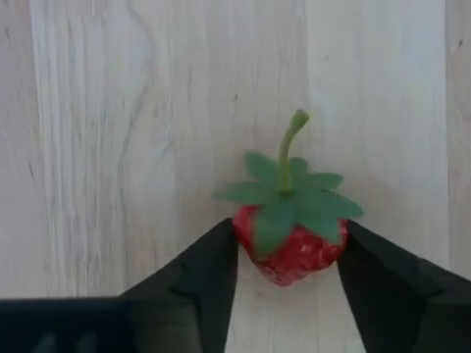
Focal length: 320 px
How far away from the fingertips is the small red toy strawberry at pixel (289,240)? I need it in inches. Answer in a sentence. The fingertips are 0.8 inches from the small red toy strawberry at pixel (289,240).
